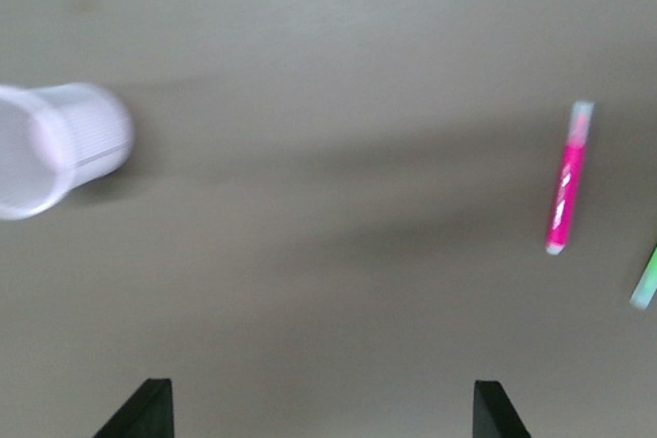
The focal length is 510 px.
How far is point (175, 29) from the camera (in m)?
0.411
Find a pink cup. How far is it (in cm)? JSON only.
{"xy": [30, 146], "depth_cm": 42.5}
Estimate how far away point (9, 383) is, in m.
0.506
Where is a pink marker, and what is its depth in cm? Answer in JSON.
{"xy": [568, 194], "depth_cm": 43.5}
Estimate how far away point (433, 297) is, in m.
0.470
